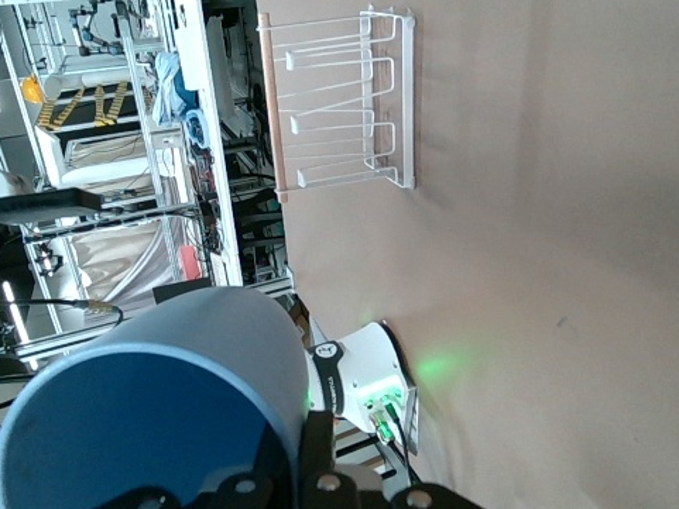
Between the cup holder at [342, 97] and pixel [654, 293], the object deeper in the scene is the cup holder at [342, 97].
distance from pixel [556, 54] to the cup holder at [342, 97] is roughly 18.6 inches
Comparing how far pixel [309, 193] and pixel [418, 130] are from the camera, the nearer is pixel [418, 130].
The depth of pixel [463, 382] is 29.2 inches.
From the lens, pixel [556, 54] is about 17.6 inches away.
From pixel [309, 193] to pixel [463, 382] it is 24.8 inches.
